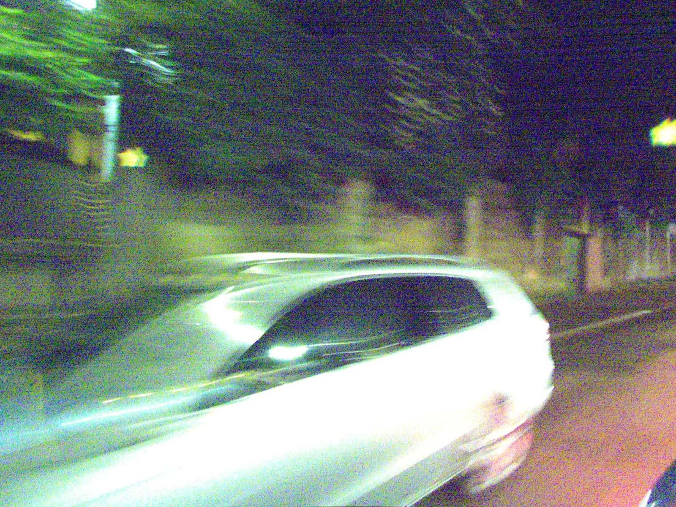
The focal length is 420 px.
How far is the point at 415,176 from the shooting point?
7651 millimetres

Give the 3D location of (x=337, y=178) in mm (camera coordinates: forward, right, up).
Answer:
(7321, -6, 1264)

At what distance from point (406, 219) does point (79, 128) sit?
5589 mm

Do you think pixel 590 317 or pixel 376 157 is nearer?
pixel 376 157

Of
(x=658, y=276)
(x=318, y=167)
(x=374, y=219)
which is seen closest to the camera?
(x=318, y=167)

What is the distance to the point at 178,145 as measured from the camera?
5.43 m

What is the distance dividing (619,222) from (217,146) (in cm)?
1599

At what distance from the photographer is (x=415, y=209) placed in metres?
8.47

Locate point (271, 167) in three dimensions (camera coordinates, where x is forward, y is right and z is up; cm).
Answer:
(620, -97, 122)

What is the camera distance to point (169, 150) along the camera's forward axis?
536 centimetres

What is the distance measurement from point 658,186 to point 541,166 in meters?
11.5

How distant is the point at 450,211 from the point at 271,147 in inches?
186

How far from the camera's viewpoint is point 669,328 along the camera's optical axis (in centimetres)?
847

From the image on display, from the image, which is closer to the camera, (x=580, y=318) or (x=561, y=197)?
(x=580, y=318)

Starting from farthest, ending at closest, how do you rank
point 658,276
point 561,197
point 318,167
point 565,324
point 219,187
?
point 658,276 → point 561,197 → point 565,324 → point 318,167 → point 219,187

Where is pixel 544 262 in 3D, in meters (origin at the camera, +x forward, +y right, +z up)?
(11.95, 6.00, -0.24)

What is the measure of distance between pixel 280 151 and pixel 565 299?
386 inches

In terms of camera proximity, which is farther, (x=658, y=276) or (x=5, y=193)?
(x=658, y=276)

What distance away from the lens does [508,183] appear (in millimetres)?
11037

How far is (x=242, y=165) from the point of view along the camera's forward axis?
19.5ft

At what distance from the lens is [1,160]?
6983mm

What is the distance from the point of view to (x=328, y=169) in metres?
6.61

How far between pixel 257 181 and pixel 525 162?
25.2 ft
